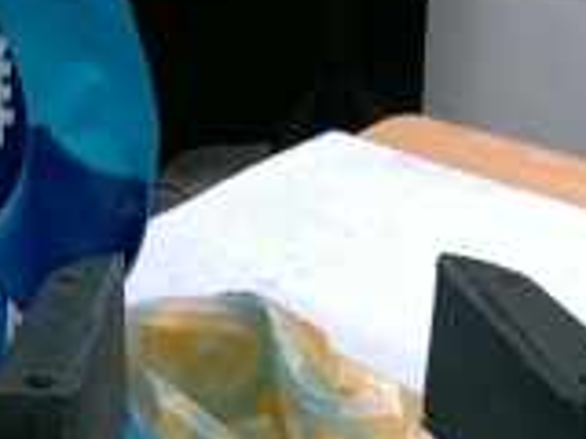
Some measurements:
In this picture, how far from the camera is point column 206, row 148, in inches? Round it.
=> 63 inches
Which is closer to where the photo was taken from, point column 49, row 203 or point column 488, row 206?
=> point column 49, row 203
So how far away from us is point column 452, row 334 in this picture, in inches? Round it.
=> 4 inches
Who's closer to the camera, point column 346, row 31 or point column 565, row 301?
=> point column 565, row 301
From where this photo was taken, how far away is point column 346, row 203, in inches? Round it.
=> 21 inches
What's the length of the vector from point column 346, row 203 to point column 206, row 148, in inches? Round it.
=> 42 inches
